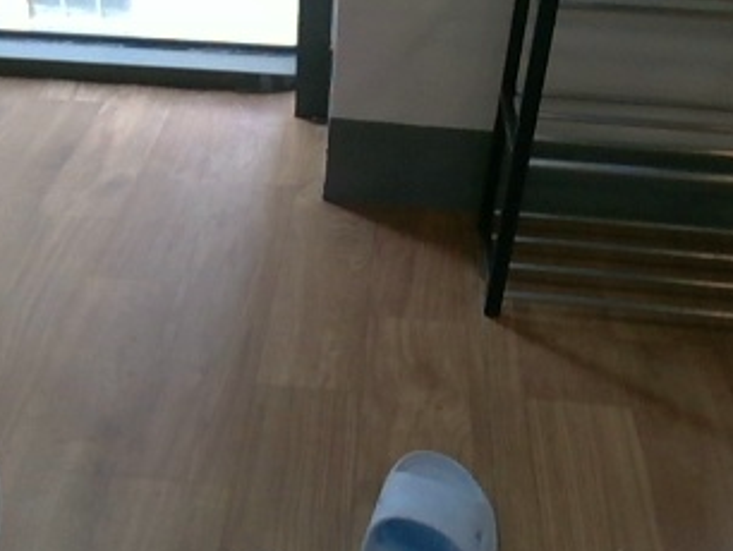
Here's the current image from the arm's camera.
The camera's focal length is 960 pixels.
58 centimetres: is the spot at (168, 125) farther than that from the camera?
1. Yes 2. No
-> 1
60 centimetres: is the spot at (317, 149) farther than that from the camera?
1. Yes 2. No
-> 1
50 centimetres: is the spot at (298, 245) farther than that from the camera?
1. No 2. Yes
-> 2
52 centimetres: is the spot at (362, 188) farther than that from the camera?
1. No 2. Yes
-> 2
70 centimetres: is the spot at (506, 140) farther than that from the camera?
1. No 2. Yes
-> 2
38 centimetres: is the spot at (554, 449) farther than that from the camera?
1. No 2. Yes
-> 2
